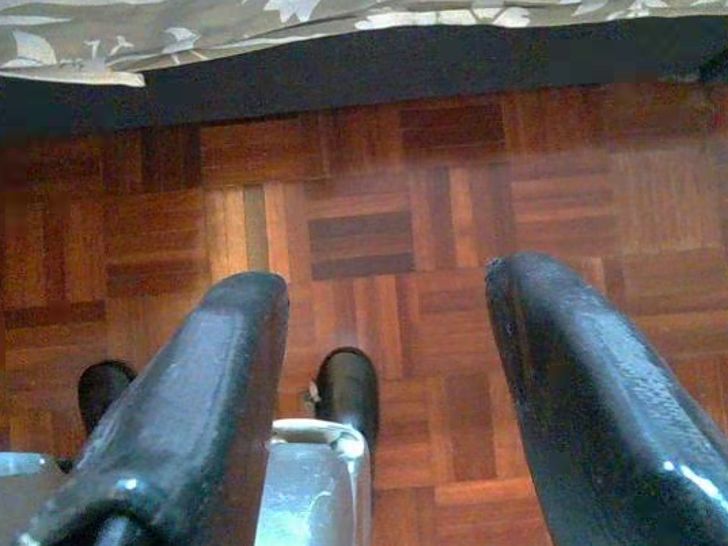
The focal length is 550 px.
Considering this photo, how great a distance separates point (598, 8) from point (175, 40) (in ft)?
1.200

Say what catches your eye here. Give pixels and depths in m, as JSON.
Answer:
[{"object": "parquet floor", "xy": [402, 216], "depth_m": 0.691}]

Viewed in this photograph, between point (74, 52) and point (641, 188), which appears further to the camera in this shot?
point (641, 188)

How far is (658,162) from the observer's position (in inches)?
27.46

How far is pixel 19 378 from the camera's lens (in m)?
0.681

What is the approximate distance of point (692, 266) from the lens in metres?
0.698

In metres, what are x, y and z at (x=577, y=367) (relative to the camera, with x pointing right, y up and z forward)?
(0.026, -0.011, 0.066)

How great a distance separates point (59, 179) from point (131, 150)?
0.321ft

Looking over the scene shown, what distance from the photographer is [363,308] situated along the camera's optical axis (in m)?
0.687

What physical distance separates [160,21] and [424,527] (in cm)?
61.8

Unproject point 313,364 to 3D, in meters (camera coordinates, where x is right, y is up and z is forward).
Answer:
(-0.065, -0.114, 0.685)

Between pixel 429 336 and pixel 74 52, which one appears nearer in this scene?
pixel 74 52

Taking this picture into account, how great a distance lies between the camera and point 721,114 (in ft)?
2.282

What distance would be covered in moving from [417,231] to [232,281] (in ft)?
2.006

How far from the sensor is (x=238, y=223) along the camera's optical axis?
68.8 cm

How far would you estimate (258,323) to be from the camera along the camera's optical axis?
76 mm

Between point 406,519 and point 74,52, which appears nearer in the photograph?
point 74,52

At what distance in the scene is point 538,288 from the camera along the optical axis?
81 millimetres
